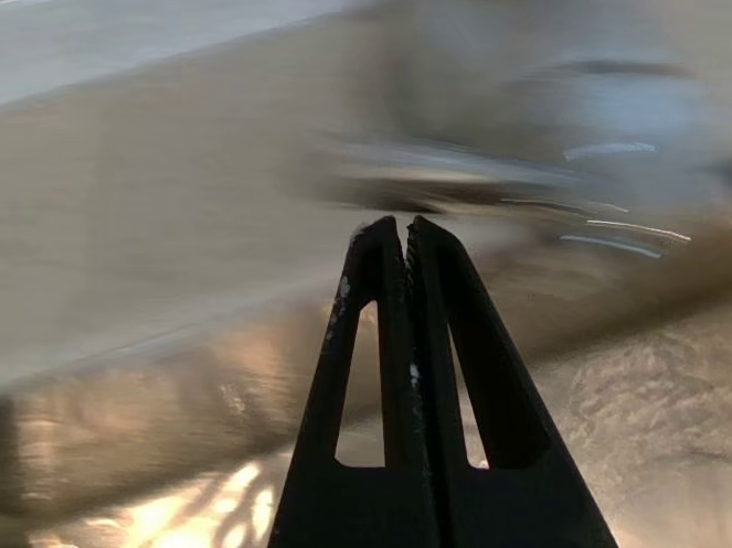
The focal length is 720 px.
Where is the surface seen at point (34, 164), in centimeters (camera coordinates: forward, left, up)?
(25.8, 12.1, 4.0)

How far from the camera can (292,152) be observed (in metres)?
0.264

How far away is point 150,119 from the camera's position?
264 mm

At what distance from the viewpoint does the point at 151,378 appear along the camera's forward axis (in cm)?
25.5

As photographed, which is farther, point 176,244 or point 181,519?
point 181,519

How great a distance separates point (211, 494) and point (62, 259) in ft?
0.715

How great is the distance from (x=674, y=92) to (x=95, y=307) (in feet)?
0.728

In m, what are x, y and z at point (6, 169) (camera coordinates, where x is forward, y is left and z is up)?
(0.256, 0.131, 0.038)

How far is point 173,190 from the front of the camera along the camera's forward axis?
10.18 inches

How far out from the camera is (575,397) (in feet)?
1.470

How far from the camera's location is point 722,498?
42.6cm

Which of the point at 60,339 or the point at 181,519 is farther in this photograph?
the point at 181,519

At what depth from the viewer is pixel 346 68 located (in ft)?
0.905

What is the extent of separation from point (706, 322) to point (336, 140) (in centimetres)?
30.4

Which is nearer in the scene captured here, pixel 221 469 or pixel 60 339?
pixel 60 339

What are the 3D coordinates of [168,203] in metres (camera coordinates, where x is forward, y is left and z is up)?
(0.257, 0.071, 0.025)

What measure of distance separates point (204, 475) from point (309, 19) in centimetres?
27.4

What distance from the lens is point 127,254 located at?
250mm

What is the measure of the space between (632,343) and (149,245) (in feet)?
1.057

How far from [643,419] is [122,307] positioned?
33.1 centimetres

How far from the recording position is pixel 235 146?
0.867 ft
